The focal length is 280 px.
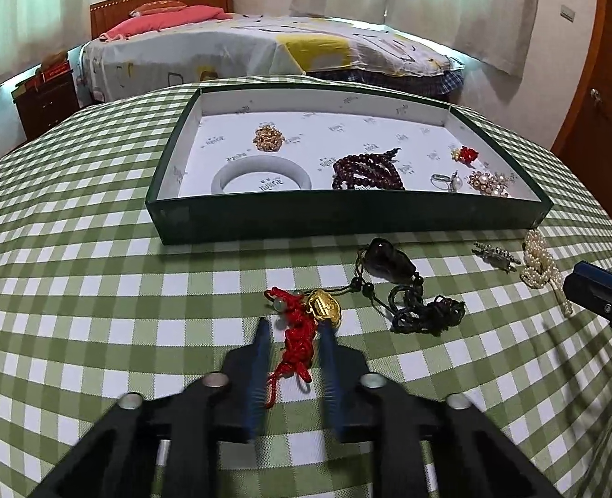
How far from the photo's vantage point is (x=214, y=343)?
0.121 meters

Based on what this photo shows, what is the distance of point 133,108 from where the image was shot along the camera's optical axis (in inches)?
12.06

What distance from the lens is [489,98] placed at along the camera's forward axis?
1.241m

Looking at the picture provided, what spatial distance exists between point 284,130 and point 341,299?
19.3cm

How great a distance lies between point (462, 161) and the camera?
0.888 feet

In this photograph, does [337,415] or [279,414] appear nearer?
[337,415]

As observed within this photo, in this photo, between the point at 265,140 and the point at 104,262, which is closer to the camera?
the point at 104,262

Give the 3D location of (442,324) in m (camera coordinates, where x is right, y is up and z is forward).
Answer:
(0.073, -0.039, 0.134)

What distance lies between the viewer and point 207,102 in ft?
0.900

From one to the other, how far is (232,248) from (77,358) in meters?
0.111

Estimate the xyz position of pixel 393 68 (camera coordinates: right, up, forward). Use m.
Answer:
(0.286, 0.581, 0.740)

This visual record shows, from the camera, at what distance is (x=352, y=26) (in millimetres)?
1283

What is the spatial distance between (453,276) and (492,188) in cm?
13.2

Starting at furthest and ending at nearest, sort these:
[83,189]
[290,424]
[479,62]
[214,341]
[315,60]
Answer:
[479,62], [315,60], [83,189], [214,341], [290,424]

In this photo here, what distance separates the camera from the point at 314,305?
13.3 centimetres

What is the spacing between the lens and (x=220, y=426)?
2.37 inches

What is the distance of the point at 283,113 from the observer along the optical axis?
0.295 m

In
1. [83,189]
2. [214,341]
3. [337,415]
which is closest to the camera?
[337,415]

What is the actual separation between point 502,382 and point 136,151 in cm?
34.4

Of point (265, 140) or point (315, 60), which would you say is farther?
point (315, 60)

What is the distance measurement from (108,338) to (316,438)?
4.38 inches

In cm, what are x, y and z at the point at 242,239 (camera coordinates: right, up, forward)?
(-3.8, 0.6, 16.4)

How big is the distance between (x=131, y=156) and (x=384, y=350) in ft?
0.873
